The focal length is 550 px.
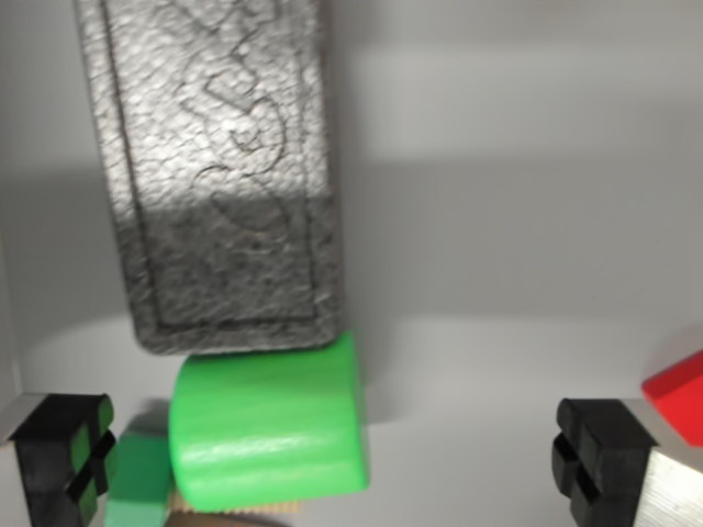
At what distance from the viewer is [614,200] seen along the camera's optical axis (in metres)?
0.159

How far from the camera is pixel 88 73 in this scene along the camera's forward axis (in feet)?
0.401

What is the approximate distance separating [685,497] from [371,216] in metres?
0.099

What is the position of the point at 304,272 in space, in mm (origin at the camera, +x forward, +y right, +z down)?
(134, -13, 2)

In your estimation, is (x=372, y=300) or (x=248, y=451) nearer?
(x=248, y=451)

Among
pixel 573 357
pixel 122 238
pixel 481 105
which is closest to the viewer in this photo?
pixel 122 238

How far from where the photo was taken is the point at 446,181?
15.7 cm

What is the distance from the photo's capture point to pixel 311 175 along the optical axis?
127mm

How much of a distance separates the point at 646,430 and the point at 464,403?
0.083 metres

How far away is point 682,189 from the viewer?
158 mm

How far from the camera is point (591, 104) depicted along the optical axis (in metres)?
0.151

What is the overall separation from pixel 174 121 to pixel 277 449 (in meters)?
0.079

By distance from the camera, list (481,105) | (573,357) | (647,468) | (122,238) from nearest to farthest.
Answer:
(647,468) < (122,238) < (481,105) < (573,357)

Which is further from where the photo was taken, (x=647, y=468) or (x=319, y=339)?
(x=319, y=339)

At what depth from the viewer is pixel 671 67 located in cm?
14.9

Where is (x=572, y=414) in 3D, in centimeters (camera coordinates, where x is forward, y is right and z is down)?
(10.5, 4.0, 2.8)

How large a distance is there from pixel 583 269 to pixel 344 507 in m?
0.110

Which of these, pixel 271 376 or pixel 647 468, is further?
pixel 271 376

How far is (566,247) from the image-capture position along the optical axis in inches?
6.40

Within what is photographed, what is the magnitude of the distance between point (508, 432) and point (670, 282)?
6.7 centimetres

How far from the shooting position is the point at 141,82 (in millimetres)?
121

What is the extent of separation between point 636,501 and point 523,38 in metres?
0.112

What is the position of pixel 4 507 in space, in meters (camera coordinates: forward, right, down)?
(0.088, -0.056, 0.038)
